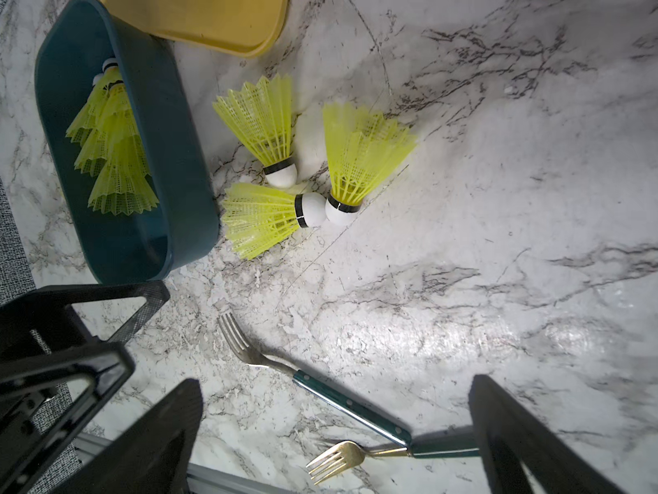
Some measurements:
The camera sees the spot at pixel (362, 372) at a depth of 25 cm.
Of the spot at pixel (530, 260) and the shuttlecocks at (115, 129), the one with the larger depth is the shuttlecocks at (115, 129).
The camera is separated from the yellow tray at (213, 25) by 25 cm.
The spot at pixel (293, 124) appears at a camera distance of 24 cm.
